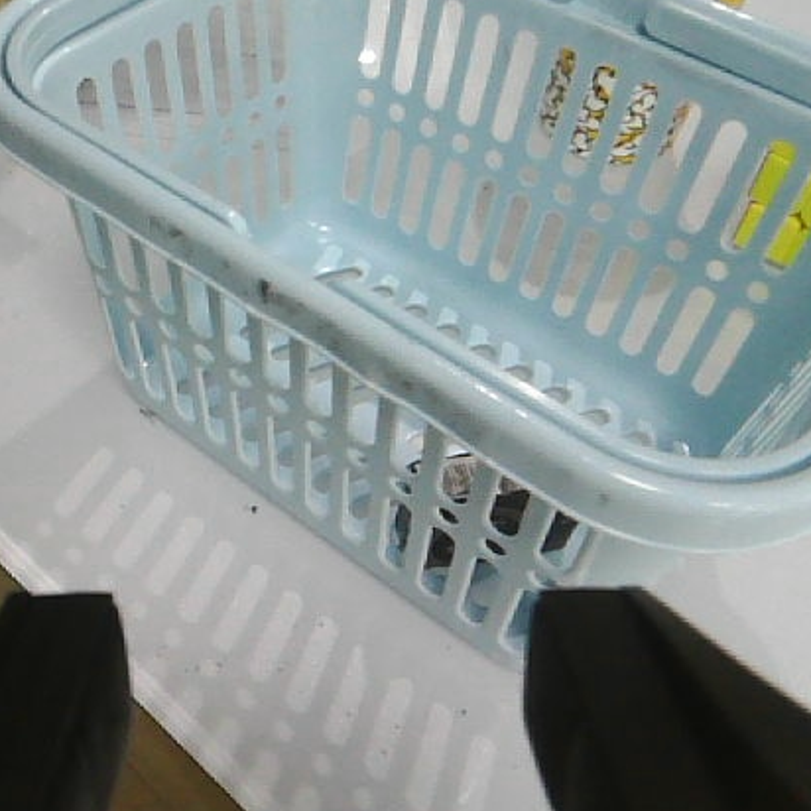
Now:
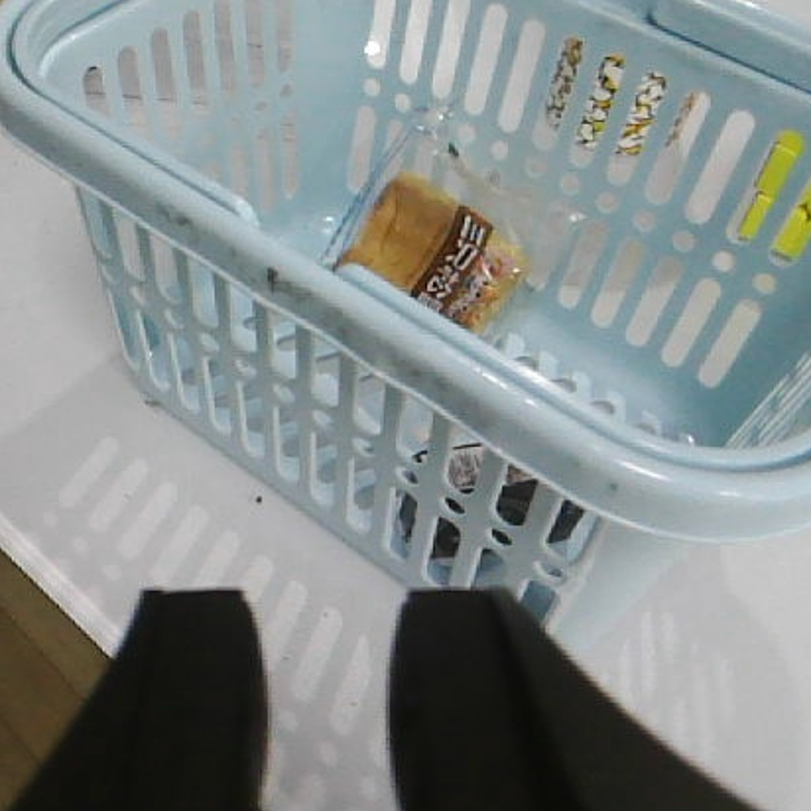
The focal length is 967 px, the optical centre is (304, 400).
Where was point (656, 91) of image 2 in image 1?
[649, 101]
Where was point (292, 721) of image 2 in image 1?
[286, 732]
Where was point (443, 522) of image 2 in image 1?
[438, 532]
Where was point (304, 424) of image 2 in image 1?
[298, 434]
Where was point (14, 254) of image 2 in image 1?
[10, 265]
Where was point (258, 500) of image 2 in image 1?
[253, 510]
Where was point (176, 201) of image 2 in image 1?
[169, 213]
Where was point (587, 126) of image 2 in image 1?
[581, 136]
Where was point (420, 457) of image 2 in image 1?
[414, 467]
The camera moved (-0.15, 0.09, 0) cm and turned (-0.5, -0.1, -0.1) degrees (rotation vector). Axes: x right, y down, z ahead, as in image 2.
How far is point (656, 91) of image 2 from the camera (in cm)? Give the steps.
Match in image 1: (649, 101)
Lens distortion: small
With the camera's turn undone = (649, 101) rotated by (0.5, 0.1, 0.1) degrees = (652, 92)
Parallax in x = 652 - 656 = -4 px, too small to triangulate
Depth by eye ~ 40.0 cm
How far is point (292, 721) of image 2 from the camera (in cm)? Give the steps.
Match in image 1: (286, 732)
Lens distortion: small
With the camera's turn undone = (286, 732) rotated by (0.5, 0.1, 0.1) degrees = (287, 723)
Parallax in x = 287 - 292 = -5 px, too small to triangulate
Depth by eye ~ 38.1 cm
